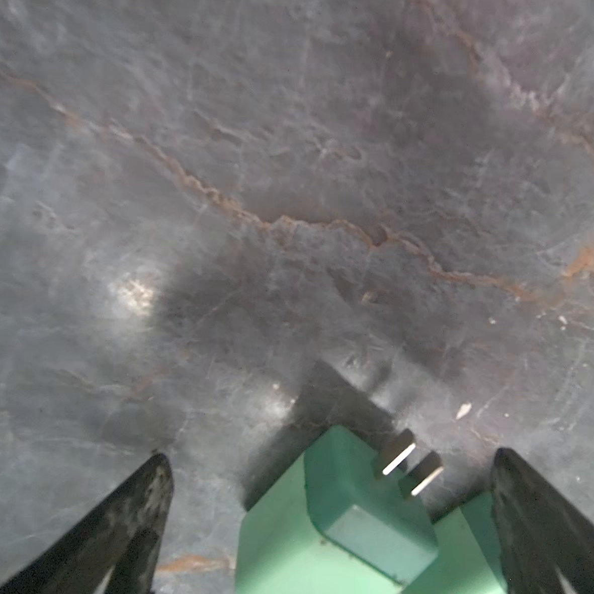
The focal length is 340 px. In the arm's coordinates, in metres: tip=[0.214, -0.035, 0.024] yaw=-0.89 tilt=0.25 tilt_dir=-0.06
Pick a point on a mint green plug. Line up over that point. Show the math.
Mint green plug: at (325, 521)
Going straight down, the gripper lands at: (324, 484)
Offset right in the picture ≈ -0.002 m
Offset up in the picture ≈ -0.002 m
Picture right, in the arm's axes = (cos(yaw), sin(yaw)) = (cos(-0.89), sin(-0.89)) = (0.629, -0.777)
Picture up, in the arm's axes = (-sin(yaw), cos(yaw)) = (0.777, 0.629)
Move = offset right × picture right + offset up × picture up = -0.002 × (0.629, -0.777) + (-0.002) × (0.777, 0.629) = (-0.003, 0.000) m
Target = tip + move = (0.214, -0.035) + (-0.003, 0.000) = (0.211, -0.035) m
Distance to move = √((-0.003)² + 0.000²) = 0.003 m
Lined up already (within 0.02 m)? 0.003 < 0.02, so yes
